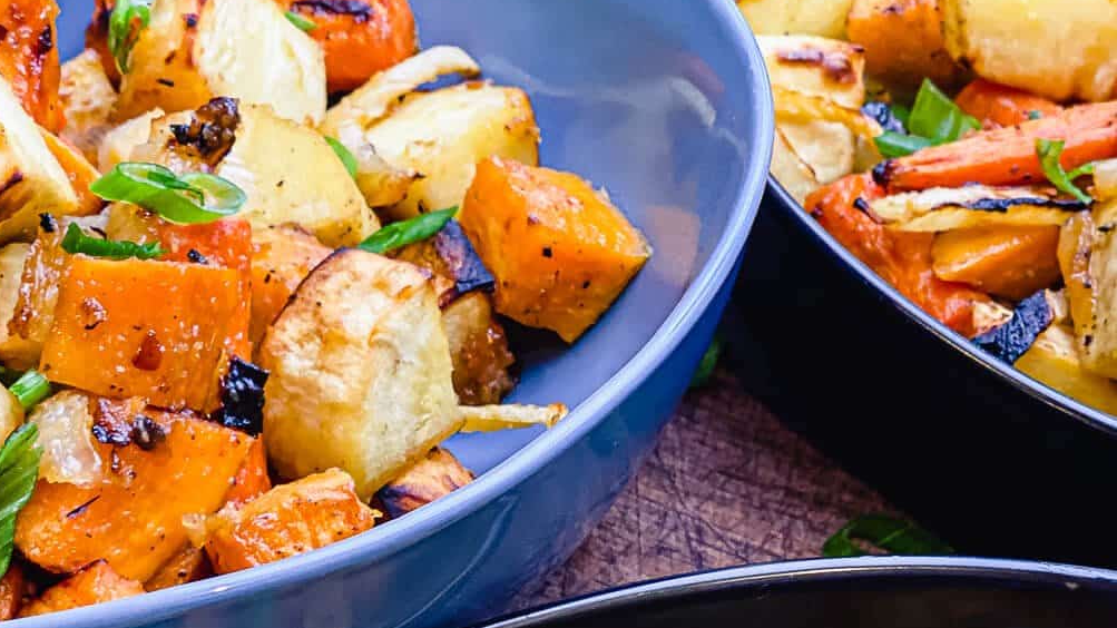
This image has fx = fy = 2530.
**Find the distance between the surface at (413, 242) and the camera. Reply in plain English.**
From the viewpoint of this photo, the surface at (413, 242) is 433 mm away.

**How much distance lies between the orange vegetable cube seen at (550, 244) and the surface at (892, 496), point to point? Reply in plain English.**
In the real scene, the orange vegetable cube seen at (550, 244) and the surface at (892, 496) are separated by 83 mm, point to point.

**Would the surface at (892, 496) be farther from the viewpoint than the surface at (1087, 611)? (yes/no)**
Yes.

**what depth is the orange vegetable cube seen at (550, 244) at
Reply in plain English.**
The orange vegetable cube seen at (550, 244) appears at a camera distance of 419 mm.

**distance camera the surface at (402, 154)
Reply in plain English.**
The range from the camera to the surface at (402, 154) is 448 mm.

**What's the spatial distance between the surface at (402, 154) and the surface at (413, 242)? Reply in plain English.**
In the real scene, the surface at (402, 154) and the surface at (413, 242) are separated by 23 mm, point to point.

